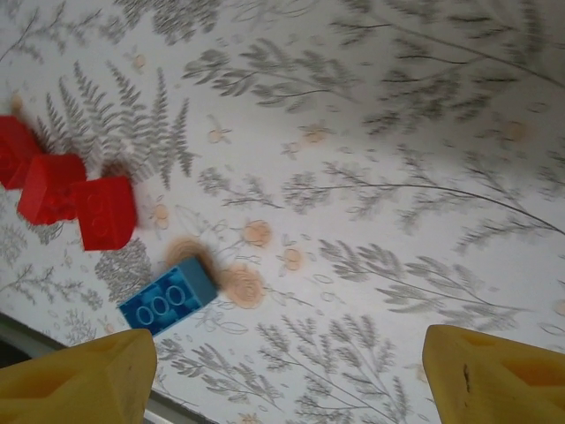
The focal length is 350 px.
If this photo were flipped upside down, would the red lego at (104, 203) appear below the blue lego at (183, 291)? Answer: Yes
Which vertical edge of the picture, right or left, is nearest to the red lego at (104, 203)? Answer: Left
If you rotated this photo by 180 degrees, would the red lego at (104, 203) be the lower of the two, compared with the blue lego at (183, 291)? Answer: Yes
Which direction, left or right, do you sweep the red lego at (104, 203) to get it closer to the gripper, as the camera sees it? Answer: Right
